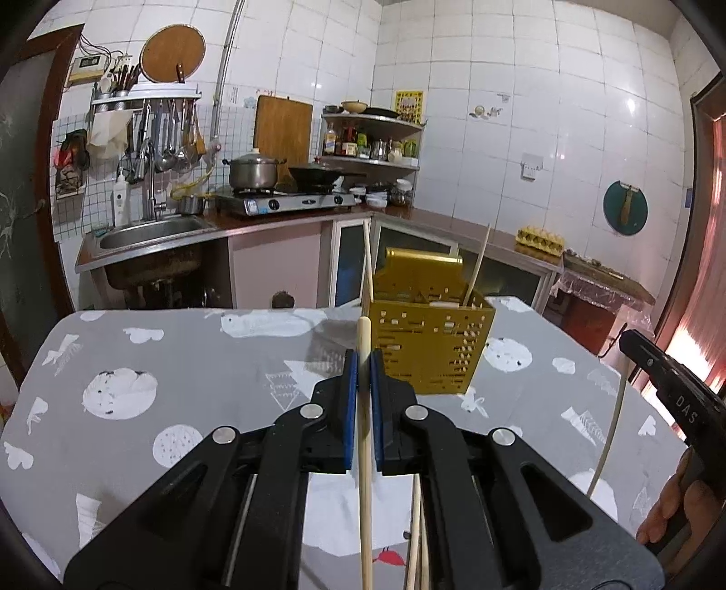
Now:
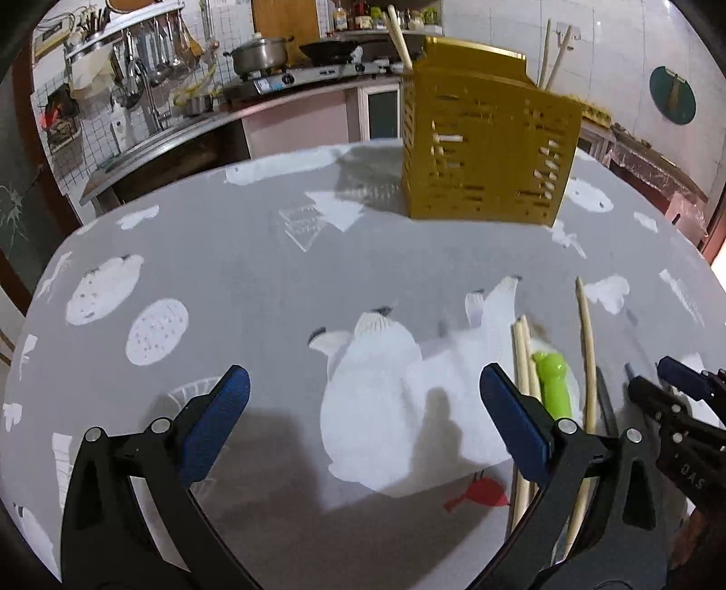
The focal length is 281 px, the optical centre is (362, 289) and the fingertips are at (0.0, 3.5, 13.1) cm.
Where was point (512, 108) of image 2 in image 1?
[436, 323]
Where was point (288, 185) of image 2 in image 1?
[270, 346]
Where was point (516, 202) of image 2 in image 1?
[435, 382]
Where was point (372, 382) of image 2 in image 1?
[324, 496]
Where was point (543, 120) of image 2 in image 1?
[459, 328]
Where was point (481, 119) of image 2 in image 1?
[412, 333]
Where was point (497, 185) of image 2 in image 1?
[421, 373]
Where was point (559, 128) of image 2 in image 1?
[472, 330]
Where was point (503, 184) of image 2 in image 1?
[425, 372]
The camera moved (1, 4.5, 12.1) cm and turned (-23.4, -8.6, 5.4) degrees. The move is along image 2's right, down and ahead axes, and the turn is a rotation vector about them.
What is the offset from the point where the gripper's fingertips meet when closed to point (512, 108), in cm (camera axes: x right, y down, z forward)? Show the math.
Same point in image 1: (436, 323)
Lens distortion: too large to triangulate
Estimated depth ≈ 15.8 cm
Right of the camera ≈ 11.4 cm
Down from the camera ≈ -13.8 cm
Offset = (right, down, depth) - fingertips = (11.4, -13.8, 15.8) - (0.0, 3.5, 13.1) = (11.4, -17.3, 2.7) cm
Between the fingers? no
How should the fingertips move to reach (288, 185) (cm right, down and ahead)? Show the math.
Same point in image 1: (270, 346)
Lens distortion: too large to triangulate
Estimated depth ≈ 28.4 cm
Right of the camera ≈ -8.1 cm
Down from the camera ≈ -11.3 cm
Offset = (right, down, depth) - fingertips = (-8.1, -11.3, 28.4) - (0.0, 3.5, 13.1) = (-8.1, -14.8, 15.3) cm
Between the fingers? no
